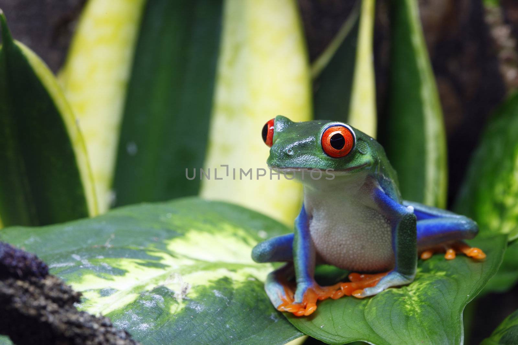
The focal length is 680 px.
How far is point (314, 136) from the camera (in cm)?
12.9
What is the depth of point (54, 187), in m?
0.178
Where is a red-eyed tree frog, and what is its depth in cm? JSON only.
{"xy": [349, 217], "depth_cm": 14.1}
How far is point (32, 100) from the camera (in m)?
0.170
